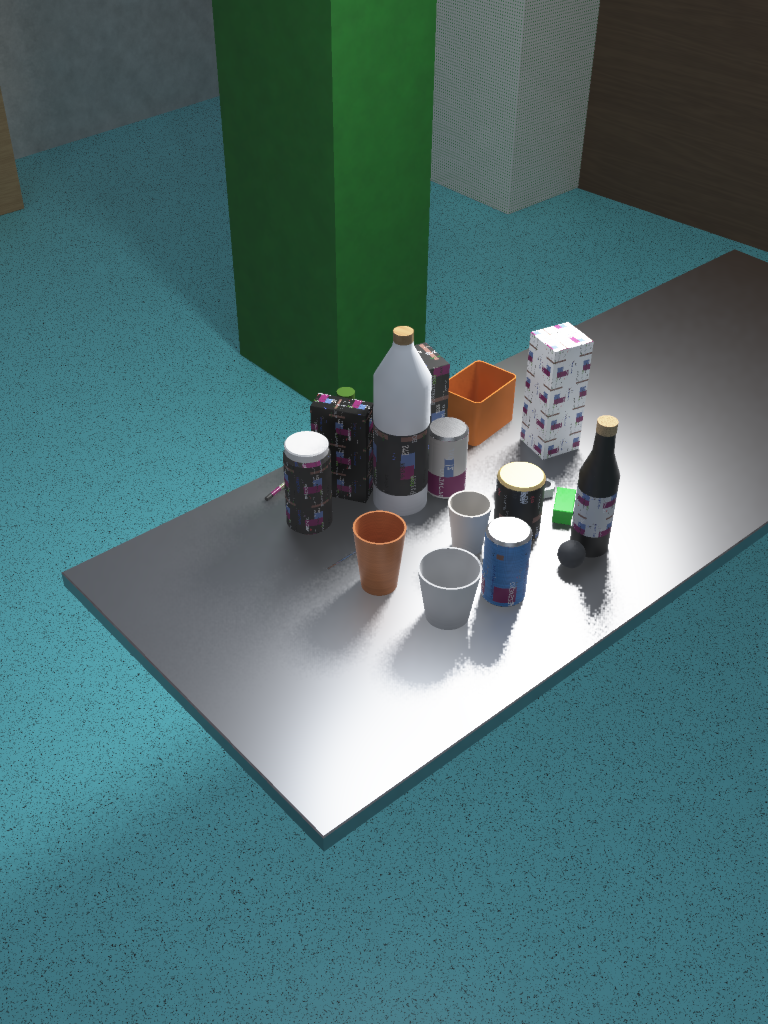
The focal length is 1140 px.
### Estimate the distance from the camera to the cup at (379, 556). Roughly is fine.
5 ft

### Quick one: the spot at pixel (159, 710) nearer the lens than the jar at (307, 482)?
no

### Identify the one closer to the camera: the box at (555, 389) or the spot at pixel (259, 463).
the box at (555, 389)

